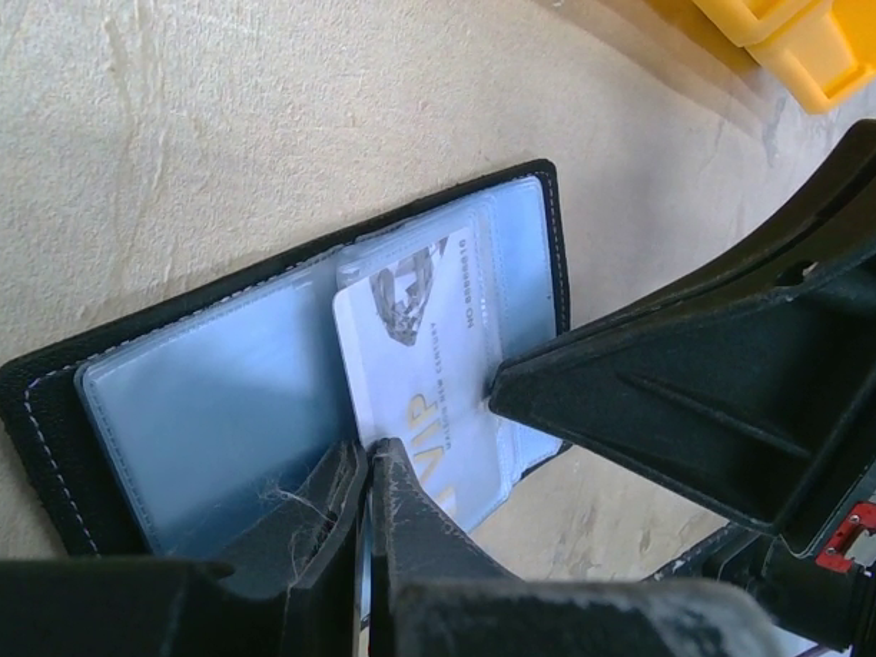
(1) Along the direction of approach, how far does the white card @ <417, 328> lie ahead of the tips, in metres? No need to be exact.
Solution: 0.03 metres.
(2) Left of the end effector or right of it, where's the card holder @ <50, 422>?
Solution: Left.
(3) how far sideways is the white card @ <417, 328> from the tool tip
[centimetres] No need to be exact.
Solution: Right: 1 centimetre.
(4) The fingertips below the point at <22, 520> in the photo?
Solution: No.
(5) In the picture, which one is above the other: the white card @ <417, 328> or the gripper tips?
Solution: The white card @ <417, 328> appears above the gripper tips in the picture.
